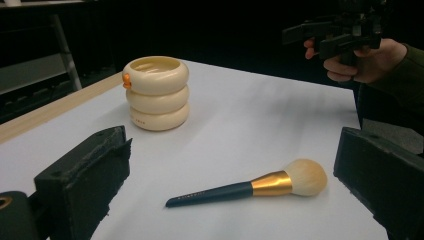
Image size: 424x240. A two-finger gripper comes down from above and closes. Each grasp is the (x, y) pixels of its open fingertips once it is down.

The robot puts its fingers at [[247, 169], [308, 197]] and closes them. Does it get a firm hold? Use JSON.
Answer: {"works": false, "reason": "finger_hits_object"}

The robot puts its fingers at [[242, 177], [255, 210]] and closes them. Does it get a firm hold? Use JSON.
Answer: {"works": true}

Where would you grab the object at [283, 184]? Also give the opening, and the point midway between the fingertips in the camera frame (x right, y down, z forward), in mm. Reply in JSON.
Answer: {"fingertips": [[243, 179], [250, 207]], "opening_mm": 40, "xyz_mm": [41, 86, 258]}

